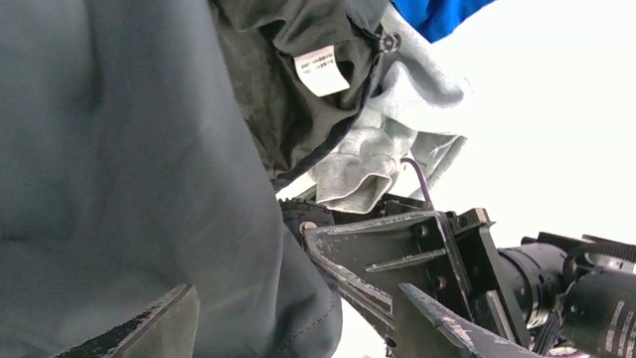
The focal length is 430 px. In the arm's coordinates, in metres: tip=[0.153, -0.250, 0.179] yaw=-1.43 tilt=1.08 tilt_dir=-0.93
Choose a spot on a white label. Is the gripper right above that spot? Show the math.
White label: pixel (318, 71)
Going straight down, the gripper lands at: (204, 260)
Error right in the picture ≈ 0.229 m
Error up in the picture ≈ 0.051 m
Picture right, in the arm's axes = (cos(yaw), sin(yaw)) = (cos(-1.43), sin(-1.43)) = (0.140, -0.990)
Picture up, in the arm's axes = (-sin(yaw), cos(yaw)) = (0.990, 0.140)
Move = error right × picture right + error up × picture up = 0.229 × (0.140, -0.990) + 0.051 × (0.990, 0.140) = (0.083, -0.220) m
Goal = tip + move = (0.153, -0.250) + (0.083, -0.220) = (0.236, -0.470) m
Distance to move = √(0.083² + (-0.220)²) = 0.235 m
Lined up (within 0.02 m)? 0.235 ≥ 0.02, so no
